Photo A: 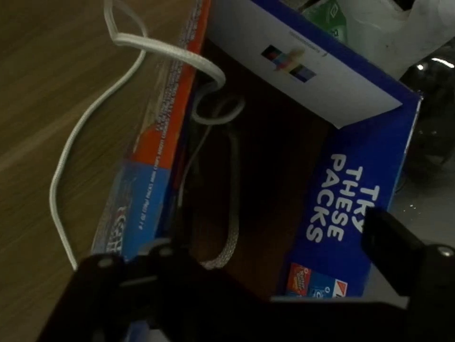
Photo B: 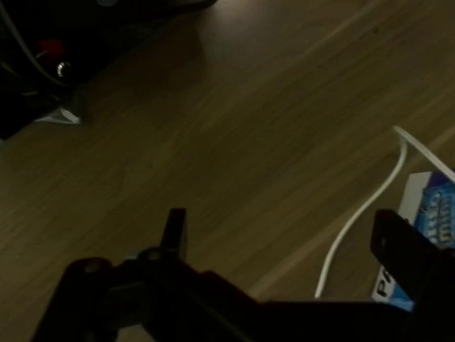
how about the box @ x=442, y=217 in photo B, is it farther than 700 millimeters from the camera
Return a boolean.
false
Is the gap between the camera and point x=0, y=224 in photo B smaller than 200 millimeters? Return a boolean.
false
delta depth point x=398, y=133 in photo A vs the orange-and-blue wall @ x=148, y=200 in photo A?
My estimate is 50 millimeters.
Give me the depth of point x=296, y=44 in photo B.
Around 395 millimeters.
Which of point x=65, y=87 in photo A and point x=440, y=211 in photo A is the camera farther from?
I'd go with point x=440, y=211 in photo A.
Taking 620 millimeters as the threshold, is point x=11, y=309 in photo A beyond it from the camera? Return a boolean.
false
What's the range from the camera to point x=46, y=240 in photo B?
I'd say 367 millimeters.
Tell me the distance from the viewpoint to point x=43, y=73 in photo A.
Its depth is about 366 millimeters.
